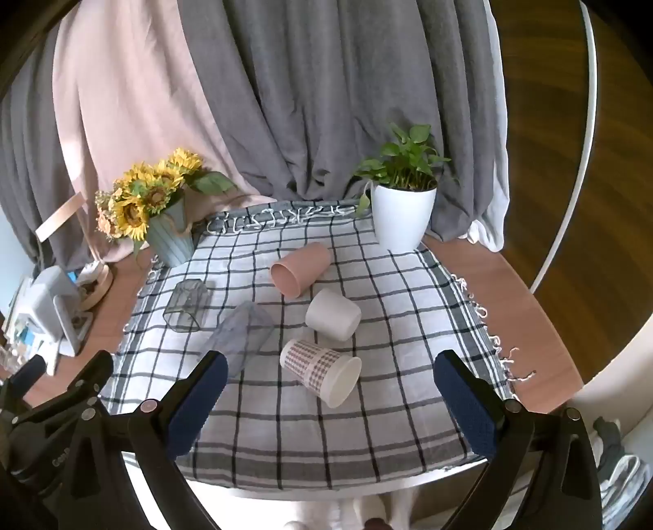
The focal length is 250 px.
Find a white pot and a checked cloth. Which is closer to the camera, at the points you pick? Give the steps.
White pot: pixel (402, 218), depth ≈ 47.4 cm
Checked cloth: pixel (367, 432), depth ≈ 27.6 cm
Depths: 27.6 < 47.4
Closer to the camera: checked cloth
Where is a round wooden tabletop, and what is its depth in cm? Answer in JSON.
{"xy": [527, 322], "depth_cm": 37.6}
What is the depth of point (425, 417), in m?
0.281
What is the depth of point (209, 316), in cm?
43.1
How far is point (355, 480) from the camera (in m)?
0.230
